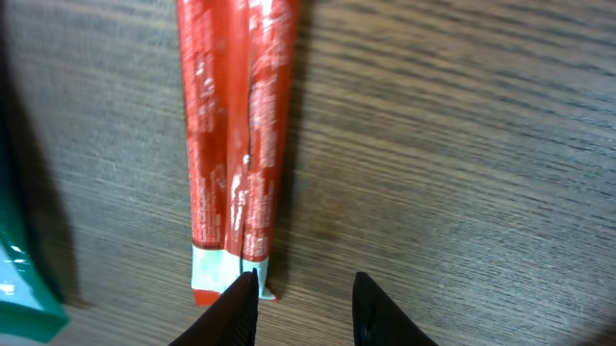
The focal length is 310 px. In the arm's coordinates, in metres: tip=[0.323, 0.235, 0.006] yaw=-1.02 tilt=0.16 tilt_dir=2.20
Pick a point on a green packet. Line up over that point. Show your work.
Green packet: pixel (33, 315)
Going straight down, the gripper lands at: (312, 251)
Gap right in the image ≈ -0.129 m
Gap up in the image ≈ -0.050 m
Image right, in the arm's axes = (cos(yaw), sin(yaw)) = (cos(-1.02), sin(-1.02)) = (0.523, -0.852)
Image up, in the arm's axes = (-sin(yaw), cos(yaw)) = (0.852, 0.523)
Move = gap right · image right + gap up · image up = -0.129 · (0.523, -0.852) + (-0.050) · (0.852, 0.523) = (-0.110, 0.084) m
Target = tip + move = (0.323, 0.235) + (-0.110, 0.084) = (0.213, 0.319) m
Distance to move = √((-0.110)² + 0.084²) = 0.138 m
Lined up already (within 0.02 m)? 0.138 ≥ 0.02, so no
